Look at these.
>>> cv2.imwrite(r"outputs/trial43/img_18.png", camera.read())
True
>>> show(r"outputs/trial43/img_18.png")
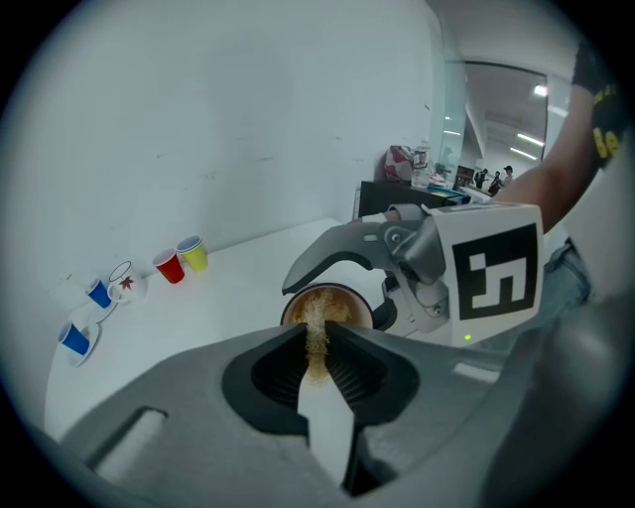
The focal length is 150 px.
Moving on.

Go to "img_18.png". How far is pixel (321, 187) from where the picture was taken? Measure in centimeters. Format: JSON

{"result_cm": 55.1}

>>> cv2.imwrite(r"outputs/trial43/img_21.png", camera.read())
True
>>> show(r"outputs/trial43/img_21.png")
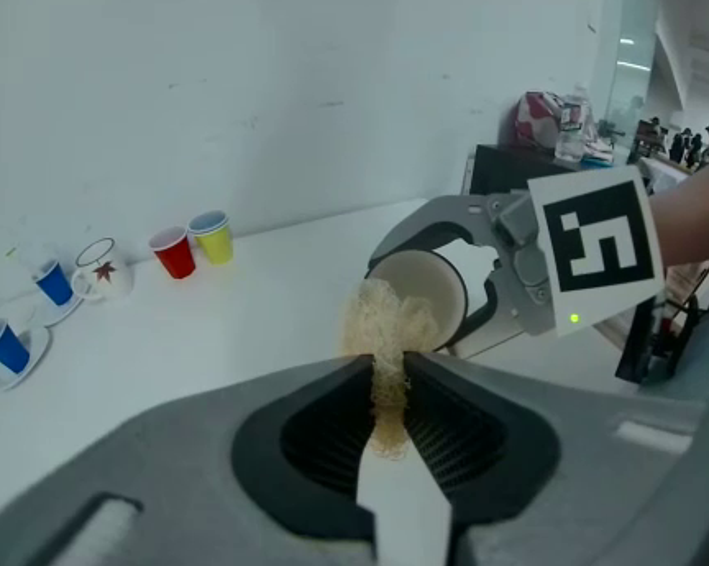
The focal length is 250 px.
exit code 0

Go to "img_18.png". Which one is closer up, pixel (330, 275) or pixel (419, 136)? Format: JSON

{"result": "pixel (330, 275)"}

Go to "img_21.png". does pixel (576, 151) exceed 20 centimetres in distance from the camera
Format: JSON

{"result": true}

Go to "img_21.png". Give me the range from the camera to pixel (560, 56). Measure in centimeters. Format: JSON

{"result_cm": 44.1}

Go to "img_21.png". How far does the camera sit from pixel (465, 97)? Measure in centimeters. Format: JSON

{"result_cm": 47.6}

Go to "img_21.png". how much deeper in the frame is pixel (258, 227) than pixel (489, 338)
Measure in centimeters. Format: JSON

{"result_cm": 36.1}

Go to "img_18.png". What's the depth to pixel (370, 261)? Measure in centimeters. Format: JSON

{"result_cm": 11.3}

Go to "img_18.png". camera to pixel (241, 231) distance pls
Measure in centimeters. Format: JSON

{"result_cm": 46.8}

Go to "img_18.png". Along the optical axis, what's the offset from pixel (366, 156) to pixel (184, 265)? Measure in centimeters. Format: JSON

{"result_cm": -21.3}

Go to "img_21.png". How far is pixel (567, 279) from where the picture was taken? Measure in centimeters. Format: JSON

{"result_cm": 10.8}

